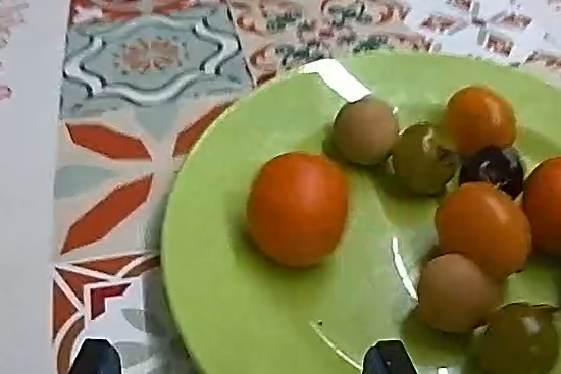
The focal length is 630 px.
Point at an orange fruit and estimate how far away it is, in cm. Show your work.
Position in the image: (297, 209)
Edges: (289, 266), (303, 153)
Size in pixels = sqrt((303 - 289)^2 + (266 - 153)^2) = 114 px
True size: about 3.9 cm
Depth = focal length * true size / size in pixels = 630 * 3.9 / 114 = 21.6 cm
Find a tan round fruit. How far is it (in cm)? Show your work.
Position in the image: (461, 297)
Edges: (427, 323), (479, 267)
Size in pixels = sqrt((479 - 427)^2 + (323 - 267)^2) = 76 px
True size: about 2.5 cm
Depth = focal length * true size / size in pixels = 630 * 2.5 / 76 = 20.7 cm
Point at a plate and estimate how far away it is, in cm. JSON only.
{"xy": [279, 338], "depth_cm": 20.0}
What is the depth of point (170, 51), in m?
0.340
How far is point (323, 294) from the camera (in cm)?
21.9
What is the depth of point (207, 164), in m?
0.246
